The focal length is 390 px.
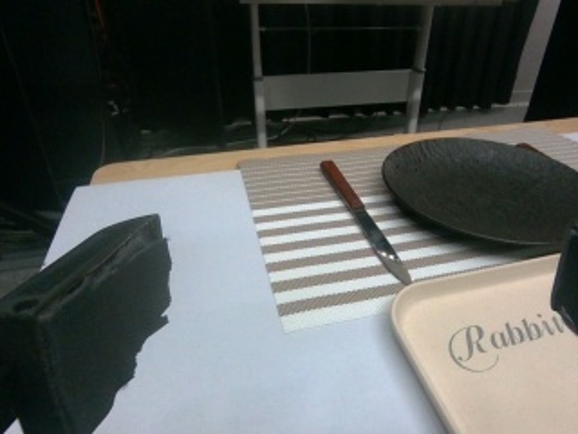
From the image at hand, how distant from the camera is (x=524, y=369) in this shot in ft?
0.713

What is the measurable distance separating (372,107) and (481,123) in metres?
0.676

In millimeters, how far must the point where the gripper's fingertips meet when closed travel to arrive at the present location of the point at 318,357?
146

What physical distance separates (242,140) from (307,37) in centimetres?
61.0

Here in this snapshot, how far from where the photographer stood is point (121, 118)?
173.3cm

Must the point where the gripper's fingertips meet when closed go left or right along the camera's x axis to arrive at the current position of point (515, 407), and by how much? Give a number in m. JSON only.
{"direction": "right", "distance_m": 0.102}

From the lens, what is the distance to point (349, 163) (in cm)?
45.9

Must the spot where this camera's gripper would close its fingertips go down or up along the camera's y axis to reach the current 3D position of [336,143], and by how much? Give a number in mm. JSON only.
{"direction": "up", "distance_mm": 112}

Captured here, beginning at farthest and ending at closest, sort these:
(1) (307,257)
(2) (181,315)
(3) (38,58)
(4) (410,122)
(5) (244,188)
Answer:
(4) (410,122), (3) (38,58), (5) (244,188), (1) (307,257), (2) (181,315)

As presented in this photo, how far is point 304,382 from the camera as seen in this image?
22.3 cm

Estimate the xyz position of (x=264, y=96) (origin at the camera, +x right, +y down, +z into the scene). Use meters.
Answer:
(-0.106, -0.540, 1.781)

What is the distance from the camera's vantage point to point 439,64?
2.288 meters

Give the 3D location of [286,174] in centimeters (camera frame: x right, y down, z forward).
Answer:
(-0.2, -4.7, 43.7)

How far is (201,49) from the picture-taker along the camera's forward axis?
156.6cm

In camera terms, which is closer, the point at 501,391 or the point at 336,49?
the point at 501,391

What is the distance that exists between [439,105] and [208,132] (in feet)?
4.984

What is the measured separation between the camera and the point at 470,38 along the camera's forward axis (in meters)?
2.237

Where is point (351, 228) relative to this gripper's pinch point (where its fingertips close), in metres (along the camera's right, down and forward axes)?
(0.036, 0.003, 0.232)

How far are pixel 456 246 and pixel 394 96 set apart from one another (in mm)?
1705

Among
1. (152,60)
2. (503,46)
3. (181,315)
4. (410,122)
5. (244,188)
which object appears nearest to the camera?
(181,315)

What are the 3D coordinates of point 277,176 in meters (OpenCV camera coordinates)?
(-0.012, -0.044, 0.432)

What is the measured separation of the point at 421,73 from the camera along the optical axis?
175.1cm

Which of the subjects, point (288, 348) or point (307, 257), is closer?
point (288, 348)

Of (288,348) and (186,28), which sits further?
(186,28)

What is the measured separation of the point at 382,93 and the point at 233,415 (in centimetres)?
184.1

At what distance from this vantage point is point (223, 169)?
1.575 ft

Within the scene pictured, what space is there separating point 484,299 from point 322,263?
12.2cm
